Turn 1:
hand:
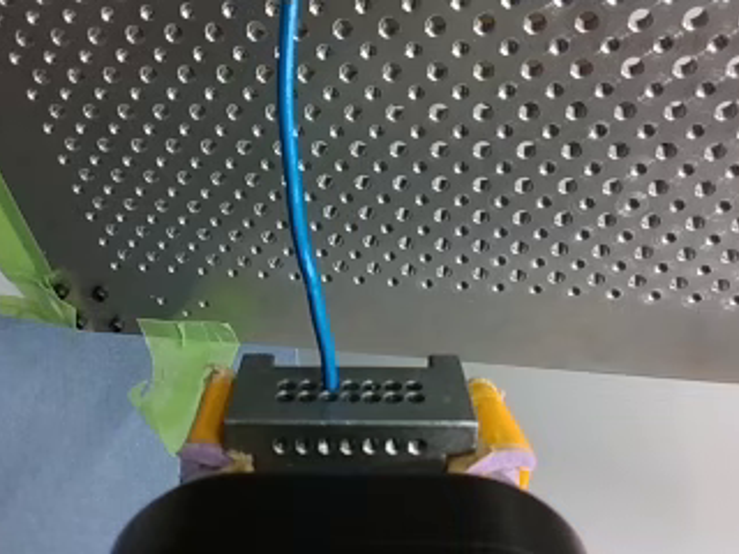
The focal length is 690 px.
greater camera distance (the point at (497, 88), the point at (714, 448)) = the point at (714, 448)
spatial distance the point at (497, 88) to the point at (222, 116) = 131 millimetres
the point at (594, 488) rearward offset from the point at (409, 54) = 418 millimetres
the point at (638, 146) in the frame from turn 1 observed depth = 314 millimetres
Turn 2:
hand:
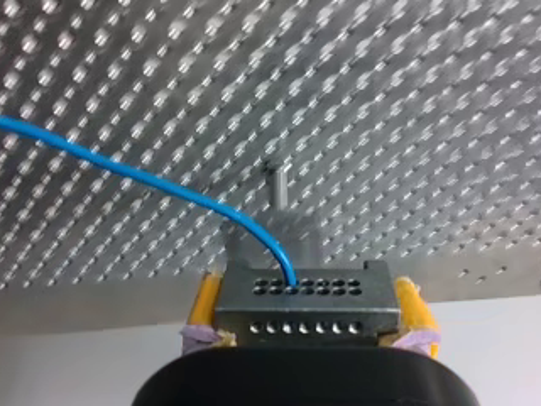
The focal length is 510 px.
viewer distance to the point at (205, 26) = 276 millimetres
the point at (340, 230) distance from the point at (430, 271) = 90 millimetres
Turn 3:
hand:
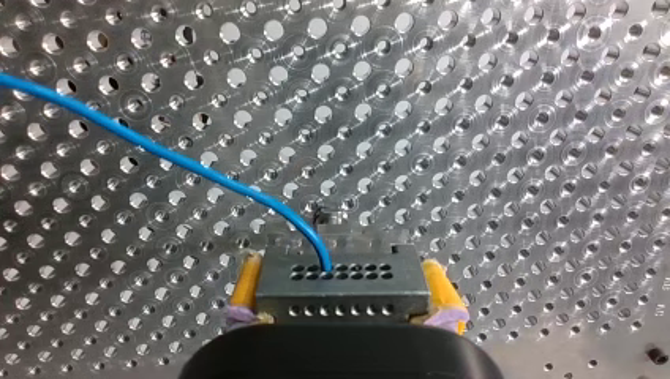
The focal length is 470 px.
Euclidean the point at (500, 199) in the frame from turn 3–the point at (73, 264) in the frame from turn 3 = 239 millimetres
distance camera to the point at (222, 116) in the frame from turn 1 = 340 millimetres
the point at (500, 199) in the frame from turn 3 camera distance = 263 millimetres
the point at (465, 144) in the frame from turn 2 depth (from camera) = 315 millimetres
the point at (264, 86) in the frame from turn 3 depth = 229 millimetres
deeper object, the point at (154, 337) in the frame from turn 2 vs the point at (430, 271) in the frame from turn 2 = the point at (154, 337) in the frame from turn 2
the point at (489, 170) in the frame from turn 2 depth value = 331 millimetres
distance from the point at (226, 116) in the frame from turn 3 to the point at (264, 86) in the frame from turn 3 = 24 millimetres
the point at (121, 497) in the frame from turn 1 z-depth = 641 millimetres
